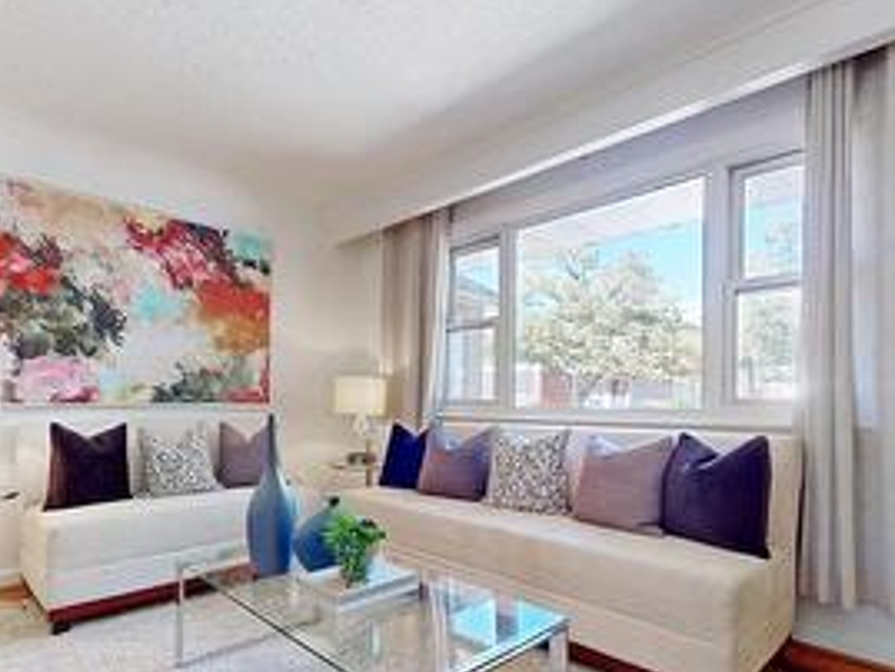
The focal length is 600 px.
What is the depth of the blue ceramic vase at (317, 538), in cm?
195.7
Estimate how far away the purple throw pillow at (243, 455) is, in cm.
330.9
